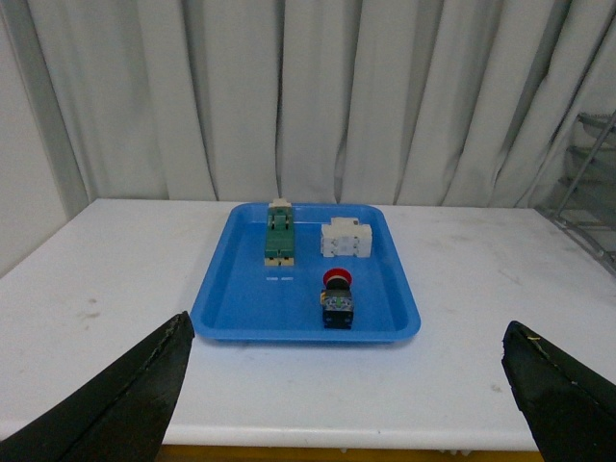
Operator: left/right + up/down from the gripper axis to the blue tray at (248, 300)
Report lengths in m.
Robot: It's 0.085m left and 0.254m down.
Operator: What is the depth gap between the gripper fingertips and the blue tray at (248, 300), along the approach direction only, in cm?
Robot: About 31.6cm.
